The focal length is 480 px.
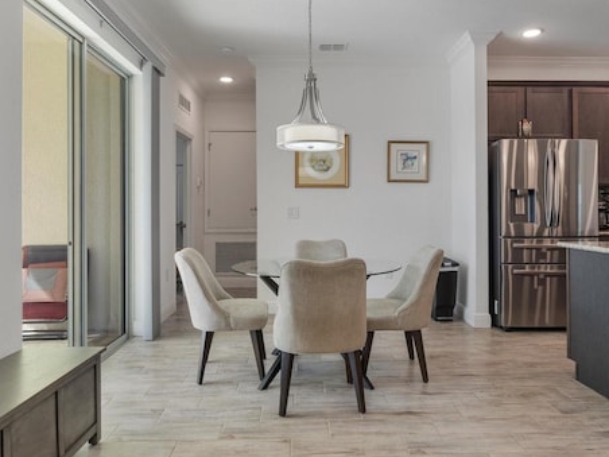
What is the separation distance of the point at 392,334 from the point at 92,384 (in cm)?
270

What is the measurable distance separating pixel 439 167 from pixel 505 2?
5.99ft

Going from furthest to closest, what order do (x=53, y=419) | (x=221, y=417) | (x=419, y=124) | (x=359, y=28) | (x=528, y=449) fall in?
1. (x=419, y=124)
2. (x=359, y=28)
3. (x=221, y=417)
4. (x=528, y=449)
5. (x=53, y=419)

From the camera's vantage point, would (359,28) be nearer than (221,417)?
No

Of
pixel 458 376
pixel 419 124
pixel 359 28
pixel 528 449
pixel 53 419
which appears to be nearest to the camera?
pixel 53 419

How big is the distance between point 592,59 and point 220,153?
15.3ft

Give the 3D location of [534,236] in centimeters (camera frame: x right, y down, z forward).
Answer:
(209, 7, 429)

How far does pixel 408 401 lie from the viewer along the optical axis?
272cm

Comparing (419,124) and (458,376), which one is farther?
(419,124)

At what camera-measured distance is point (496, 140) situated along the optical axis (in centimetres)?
472

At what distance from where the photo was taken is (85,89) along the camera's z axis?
3312mm

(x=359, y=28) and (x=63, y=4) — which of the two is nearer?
(x=63, y=4)

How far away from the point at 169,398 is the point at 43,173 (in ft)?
5.00

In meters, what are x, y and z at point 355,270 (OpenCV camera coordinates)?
(0.26, 0.21, 2.43)

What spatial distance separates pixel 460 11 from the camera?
3.82 metres

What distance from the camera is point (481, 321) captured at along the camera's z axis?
175 inches

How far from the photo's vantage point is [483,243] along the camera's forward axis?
14.5 feet

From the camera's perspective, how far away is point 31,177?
2.82 metres

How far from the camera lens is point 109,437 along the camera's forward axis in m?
2.35

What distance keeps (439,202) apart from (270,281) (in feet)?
8.88

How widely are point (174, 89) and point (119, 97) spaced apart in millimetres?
1122

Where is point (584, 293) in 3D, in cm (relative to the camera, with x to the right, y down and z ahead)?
(171, 39, 287)

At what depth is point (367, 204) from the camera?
5.10m
